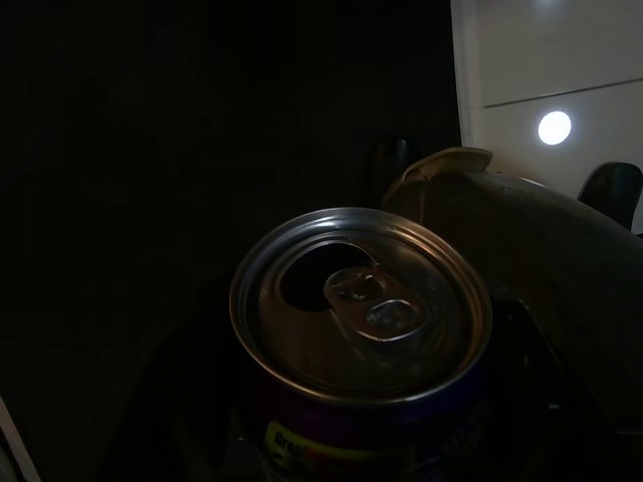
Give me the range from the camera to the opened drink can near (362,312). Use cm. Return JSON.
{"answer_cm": 7.6}
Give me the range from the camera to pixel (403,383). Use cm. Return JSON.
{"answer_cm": 6.6}
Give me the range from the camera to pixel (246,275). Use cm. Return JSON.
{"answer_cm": 8.3}
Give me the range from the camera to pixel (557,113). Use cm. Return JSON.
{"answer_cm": 52.1}
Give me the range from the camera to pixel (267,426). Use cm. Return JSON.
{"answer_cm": 6.8}
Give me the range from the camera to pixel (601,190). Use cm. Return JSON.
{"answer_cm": 53.3}
